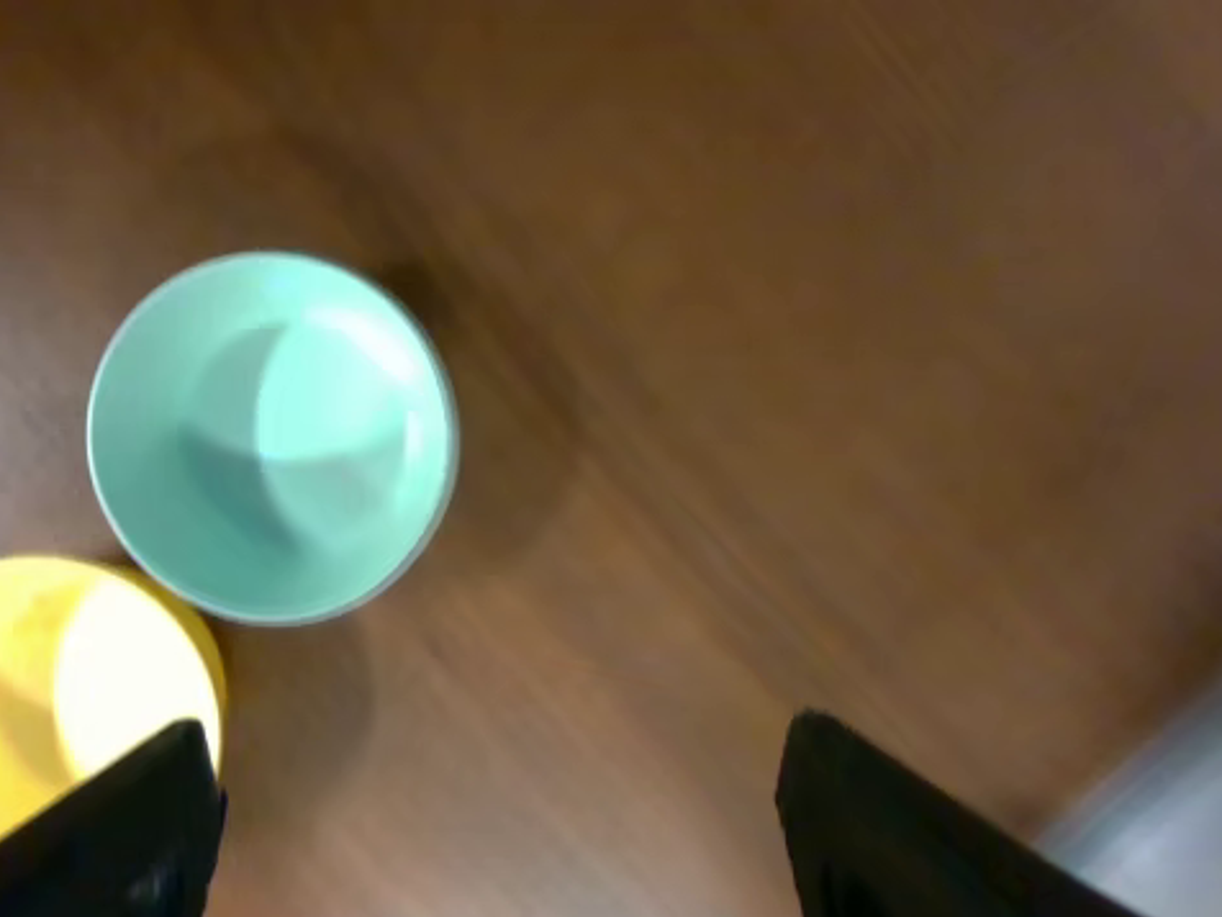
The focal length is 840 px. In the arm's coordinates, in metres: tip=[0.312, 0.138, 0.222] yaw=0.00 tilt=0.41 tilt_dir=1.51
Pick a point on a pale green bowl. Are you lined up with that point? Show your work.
Pale green bowl: pixel (275, 437)
Where the gripper would land: (491, 523)
Error right in the image ≈ -0.083 m
Error up in the image ≈ 0.033 m
Image right, in the arm's axes = (cos(yaw), sin(yaw)) = (cos(0.00), sin(0.00)) = (1.000, 0.000)
Image up, in the arm's axes = (-sin(yaw), cos(yaw)) = (0.000, 1.000)
Move = error right × image right + error up × image up = -0.083 × (1.000, 0.000) + 0.033 × (0.000, 1.000) = (-0.083, 0.033) m
Goal = tip + move = (0.312, 0.138) + (-0.083, 0.033) = (0.229, 0.171) m
Distance to move = √((-0.083)² + 0.033²) = 0.089 m
Lined up (within 0.02 m)? 0.089 ≥ 0.02, so no
